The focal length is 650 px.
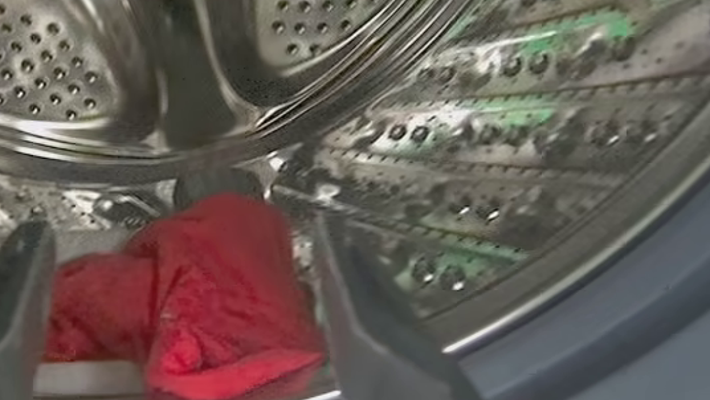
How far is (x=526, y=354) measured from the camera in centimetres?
22.0

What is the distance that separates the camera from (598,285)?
22.2cm

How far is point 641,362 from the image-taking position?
0.205 metres

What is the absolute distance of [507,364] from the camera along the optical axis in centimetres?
22.2
